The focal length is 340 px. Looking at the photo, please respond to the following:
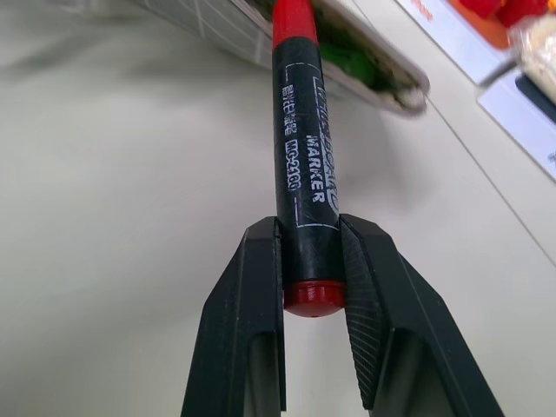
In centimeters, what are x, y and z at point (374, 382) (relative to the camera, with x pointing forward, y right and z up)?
(6.4, 1.9, -3.3)

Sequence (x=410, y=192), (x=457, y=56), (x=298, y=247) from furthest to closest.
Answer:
(x=457, y=56) → (x=410, y=192) → (x=298, y=247)

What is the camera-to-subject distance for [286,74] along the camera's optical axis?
4.44 inches

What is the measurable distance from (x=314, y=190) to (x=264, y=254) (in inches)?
1.09

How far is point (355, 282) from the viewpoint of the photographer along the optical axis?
0.246 feet

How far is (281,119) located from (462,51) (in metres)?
0.29

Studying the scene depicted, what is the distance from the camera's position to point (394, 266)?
6.9cm

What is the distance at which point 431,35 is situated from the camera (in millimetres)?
324

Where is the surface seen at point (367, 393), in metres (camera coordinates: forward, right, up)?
(0.067, 0.018, -0.036)

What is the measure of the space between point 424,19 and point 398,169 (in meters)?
0.18

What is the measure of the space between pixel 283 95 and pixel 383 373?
8.3 centimetres

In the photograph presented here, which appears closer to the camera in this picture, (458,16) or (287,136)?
(287,136)

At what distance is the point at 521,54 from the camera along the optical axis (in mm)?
285

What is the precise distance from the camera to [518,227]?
24.8 centimetres

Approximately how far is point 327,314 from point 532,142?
0.964 feet

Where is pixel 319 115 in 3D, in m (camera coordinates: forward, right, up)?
(0.104, 0.014, 0.028)

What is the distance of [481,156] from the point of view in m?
0.28

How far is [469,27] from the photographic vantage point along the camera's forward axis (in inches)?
12.33

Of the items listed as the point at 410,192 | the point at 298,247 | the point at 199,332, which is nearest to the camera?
the point at 199,332

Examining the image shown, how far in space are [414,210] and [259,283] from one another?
18.4 centimetres

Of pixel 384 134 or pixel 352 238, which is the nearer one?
pixel 352 238

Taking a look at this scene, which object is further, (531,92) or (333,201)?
(531,92)

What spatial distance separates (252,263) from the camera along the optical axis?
0.07 metres
